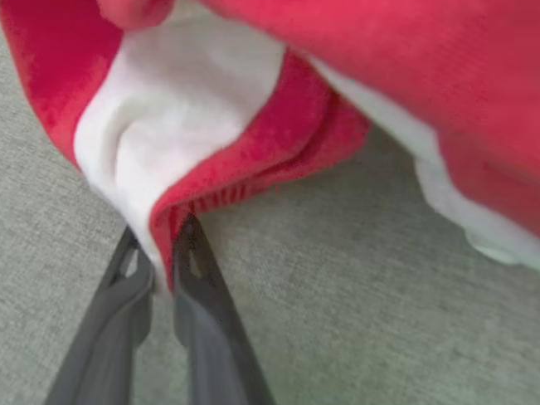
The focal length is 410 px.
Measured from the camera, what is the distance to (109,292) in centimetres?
7.3

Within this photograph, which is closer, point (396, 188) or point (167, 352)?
point (167, 352)

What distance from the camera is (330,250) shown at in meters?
0.112

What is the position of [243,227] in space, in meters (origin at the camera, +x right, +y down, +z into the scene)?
(-0.008, 0.007, 0.115)

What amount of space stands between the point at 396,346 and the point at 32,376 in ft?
0.277

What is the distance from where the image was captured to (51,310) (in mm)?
100

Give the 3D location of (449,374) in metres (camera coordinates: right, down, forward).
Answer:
(0.036, 0.035, 0.097)

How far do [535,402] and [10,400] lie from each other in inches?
4.44

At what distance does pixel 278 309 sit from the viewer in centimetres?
10.3

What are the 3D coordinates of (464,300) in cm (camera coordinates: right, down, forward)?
(4.2, 2.2, 10.7)

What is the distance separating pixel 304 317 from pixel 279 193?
1.37 inches

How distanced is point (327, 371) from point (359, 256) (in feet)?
0.096

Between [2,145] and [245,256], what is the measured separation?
0.318 feet

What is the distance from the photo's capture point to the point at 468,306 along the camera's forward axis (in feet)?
0.347

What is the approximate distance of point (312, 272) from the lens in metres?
0.109

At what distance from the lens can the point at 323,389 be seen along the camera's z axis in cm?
9.4

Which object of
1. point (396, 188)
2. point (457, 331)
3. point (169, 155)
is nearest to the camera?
point (169, 155)

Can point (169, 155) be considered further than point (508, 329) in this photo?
No

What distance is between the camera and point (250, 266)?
0.356ft

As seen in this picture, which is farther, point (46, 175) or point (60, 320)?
point (46, 175)

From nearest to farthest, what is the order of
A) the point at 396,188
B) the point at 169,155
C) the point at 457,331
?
the point at 169,155 → the point at 457,331 → the point at 396,188

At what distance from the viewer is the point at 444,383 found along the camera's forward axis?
0.317 feet
